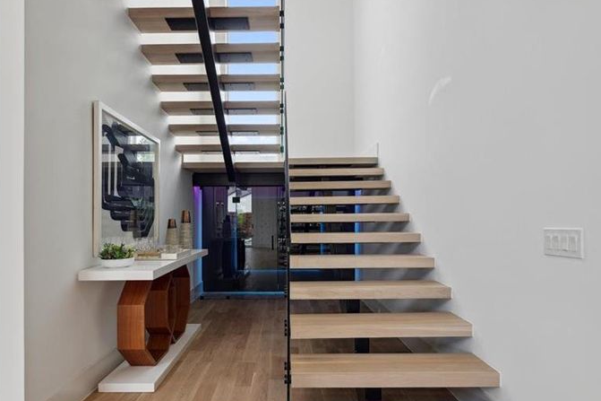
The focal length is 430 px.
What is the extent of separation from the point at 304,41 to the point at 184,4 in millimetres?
3437

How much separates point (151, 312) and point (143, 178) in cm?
119

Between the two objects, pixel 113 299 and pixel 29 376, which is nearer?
pixel 29 376

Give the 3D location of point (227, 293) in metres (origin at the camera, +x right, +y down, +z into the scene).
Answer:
(-1.07, 1.37, 6.28)

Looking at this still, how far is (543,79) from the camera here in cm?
198

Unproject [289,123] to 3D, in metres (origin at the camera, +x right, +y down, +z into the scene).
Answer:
(-0.18, -1.22, 6.91)

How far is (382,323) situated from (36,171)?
2.11 m

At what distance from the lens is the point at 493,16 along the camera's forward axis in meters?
2.42

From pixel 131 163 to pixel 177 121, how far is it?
1.39 meters

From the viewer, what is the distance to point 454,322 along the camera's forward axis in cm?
268

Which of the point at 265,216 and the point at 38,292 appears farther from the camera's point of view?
the point at 265,216

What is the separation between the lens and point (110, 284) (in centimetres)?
325

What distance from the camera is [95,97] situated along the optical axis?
293cm

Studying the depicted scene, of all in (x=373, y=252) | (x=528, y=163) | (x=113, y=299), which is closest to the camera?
(x=528, y=163)

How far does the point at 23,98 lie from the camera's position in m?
2.10

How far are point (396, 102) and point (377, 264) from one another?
2013 millimetres

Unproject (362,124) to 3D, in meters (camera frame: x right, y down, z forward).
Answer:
(0.89, -1.11, 6.38)

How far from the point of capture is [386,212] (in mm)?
4683

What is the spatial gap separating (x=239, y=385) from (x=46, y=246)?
1519mm

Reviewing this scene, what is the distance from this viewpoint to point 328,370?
2.27m

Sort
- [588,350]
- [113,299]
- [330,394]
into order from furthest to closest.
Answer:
1. [113,299]
2. [330,394]
3. [588,350]

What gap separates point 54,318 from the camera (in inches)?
92.8

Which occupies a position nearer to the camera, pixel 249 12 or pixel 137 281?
pixel 137 281
